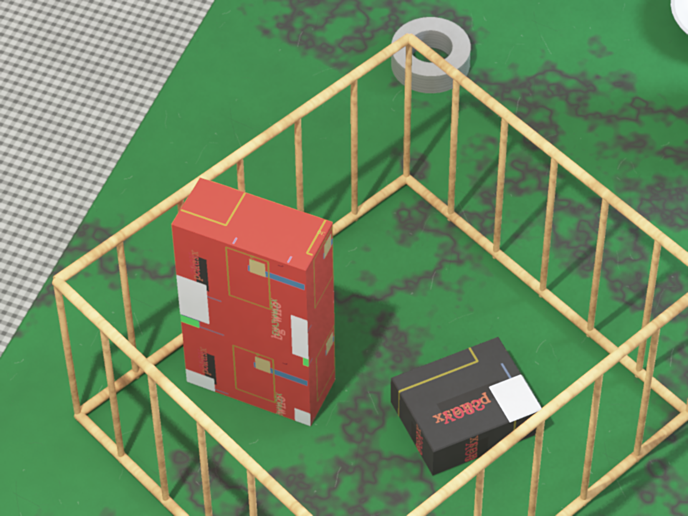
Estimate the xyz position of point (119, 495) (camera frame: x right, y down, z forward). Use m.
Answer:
(-0.146, 0.154, 1.639)

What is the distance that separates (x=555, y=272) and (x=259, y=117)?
0.826 feet

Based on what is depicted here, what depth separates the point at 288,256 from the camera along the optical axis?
1.539 metres

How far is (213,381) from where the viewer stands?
1.677m

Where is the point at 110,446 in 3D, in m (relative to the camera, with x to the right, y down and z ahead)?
(-0.153, 0.123, 1.653)

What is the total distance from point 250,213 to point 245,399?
17.0cm

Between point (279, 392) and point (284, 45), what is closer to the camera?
point (279, 392)

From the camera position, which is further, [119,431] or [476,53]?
[476,53]

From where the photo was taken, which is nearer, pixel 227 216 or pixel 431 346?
pixel 227 216

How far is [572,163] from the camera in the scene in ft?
5.267

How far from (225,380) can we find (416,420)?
0.132 metres

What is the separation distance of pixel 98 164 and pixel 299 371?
39.80 inches

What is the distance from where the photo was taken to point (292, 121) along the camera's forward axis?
1.631 metres

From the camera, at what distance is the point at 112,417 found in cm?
161.3

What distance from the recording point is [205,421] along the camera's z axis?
1.488 m

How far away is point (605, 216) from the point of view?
1.608 m

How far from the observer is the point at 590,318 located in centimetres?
169.6
